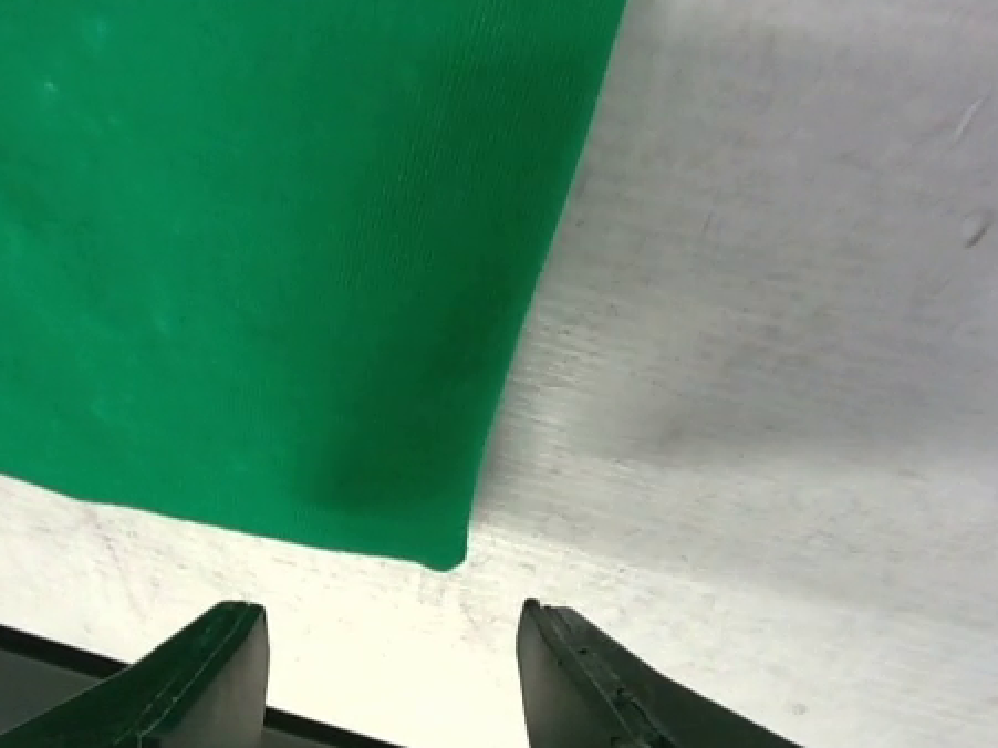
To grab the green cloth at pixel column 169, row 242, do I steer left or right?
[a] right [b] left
b
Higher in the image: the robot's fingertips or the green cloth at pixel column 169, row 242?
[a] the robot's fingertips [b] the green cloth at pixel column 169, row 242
b
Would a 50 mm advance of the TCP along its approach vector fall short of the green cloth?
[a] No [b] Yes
a
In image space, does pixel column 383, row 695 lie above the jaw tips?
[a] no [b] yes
a
